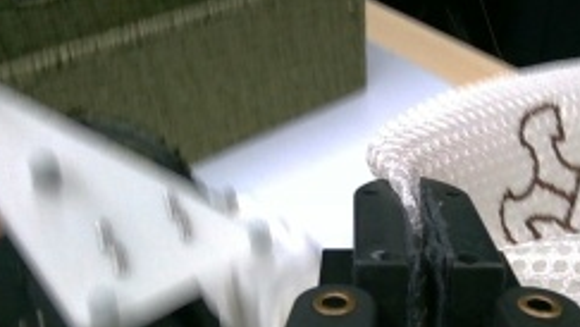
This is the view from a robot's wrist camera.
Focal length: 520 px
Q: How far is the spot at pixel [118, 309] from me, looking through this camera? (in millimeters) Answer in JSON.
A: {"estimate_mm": 131}
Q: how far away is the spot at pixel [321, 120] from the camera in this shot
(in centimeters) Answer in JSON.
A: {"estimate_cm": 45.1}
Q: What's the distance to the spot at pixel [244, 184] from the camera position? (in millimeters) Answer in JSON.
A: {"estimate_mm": 398}
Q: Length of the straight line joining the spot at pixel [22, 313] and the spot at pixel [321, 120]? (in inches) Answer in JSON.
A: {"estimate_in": 12.5}
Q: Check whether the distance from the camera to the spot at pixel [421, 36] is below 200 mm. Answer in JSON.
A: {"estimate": false}
